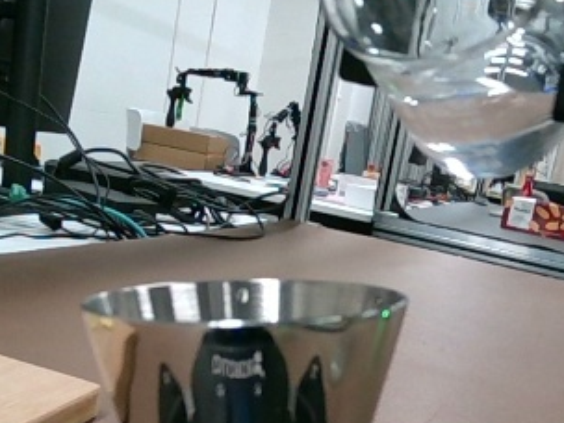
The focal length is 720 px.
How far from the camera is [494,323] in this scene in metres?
0.788

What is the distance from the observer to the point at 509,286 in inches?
42.72

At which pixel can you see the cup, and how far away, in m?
(355,338), 0.100 m

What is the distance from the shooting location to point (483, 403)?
0.499m

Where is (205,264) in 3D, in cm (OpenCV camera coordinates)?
(-8.9, 6.3, 84.3)

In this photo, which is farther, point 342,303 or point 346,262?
point 346,262

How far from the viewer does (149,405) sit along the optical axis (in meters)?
0.098

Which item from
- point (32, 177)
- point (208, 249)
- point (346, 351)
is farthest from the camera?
point (32, 177)

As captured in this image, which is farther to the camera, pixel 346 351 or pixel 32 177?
pixel 32 177

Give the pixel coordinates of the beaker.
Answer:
[457, 4]

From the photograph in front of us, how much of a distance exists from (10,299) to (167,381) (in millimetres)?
508

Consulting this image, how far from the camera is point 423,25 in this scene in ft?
0.703

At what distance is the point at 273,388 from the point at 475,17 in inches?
5.95

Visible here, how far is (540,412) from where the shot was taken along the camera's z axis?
49.5 centimetres

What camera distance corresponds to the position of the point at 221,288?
0.161 metres

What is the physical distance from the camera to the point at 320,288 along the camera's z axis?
15.3 centimetres

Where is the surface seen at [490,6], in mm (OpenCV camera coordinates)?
(60, -58, 209)

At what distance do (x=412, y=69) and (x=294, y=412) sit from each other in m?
0.144

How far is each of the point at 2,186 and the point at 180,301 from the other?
0.862 metres
